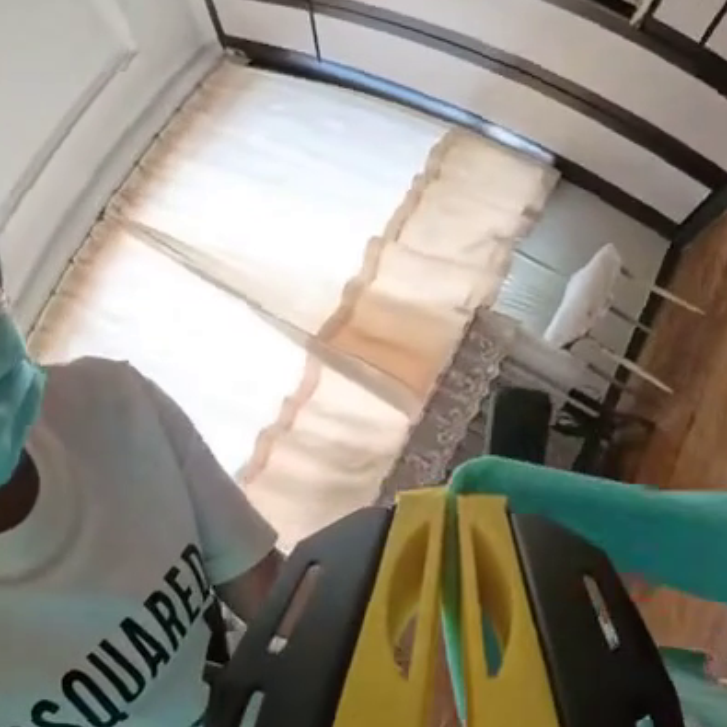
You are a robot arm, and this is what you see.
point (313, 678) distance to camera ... 6.6 cm.
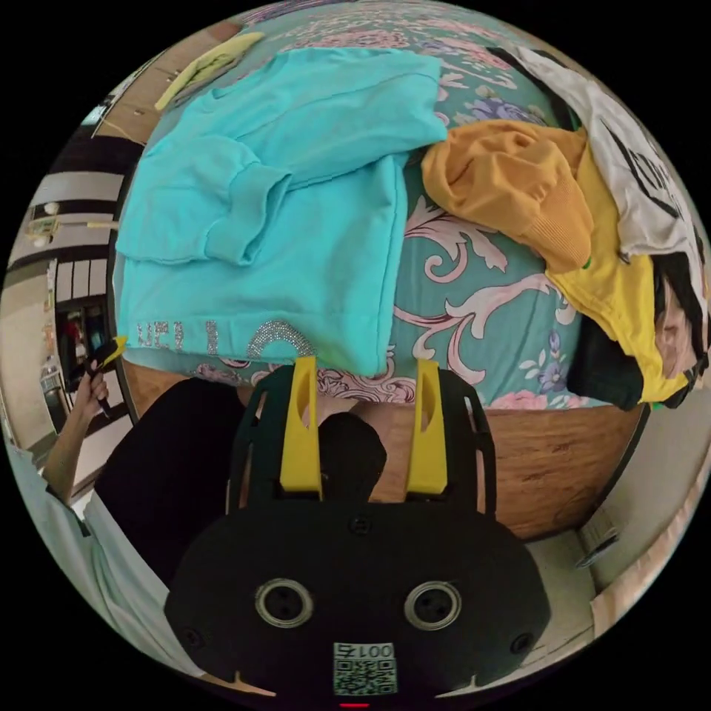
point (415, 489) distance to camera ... 6.0 cm.
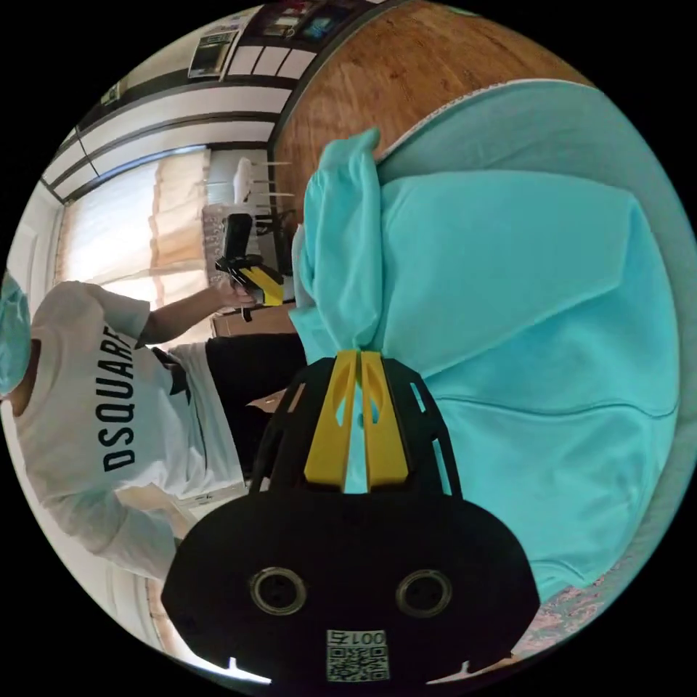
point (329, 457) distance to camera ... 6.5 cm.
